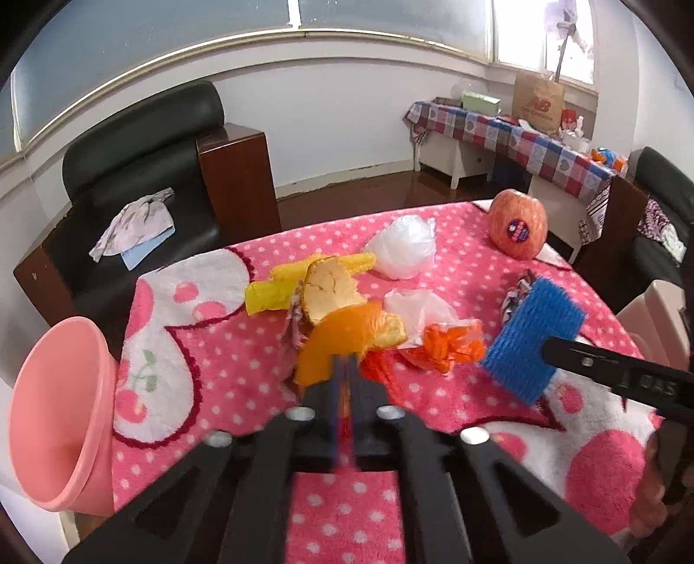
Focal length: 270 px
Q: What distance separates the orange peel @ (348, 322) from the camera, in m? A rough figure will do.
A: 0.15 metres
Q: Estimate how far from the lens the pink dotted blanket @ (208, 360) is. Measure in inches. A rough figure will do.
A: 8 inches
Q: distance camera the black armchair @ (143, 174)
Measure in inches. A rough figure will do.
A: 30 inches
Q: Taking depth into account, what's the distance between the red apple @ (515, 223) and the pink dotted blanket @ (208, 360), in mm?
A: 325 millimetres
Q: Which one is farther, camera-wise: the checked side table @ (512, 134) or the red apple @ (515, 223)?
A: the checked side table
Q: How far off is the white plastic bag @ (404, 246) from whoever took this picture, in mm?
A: 219 millimetres
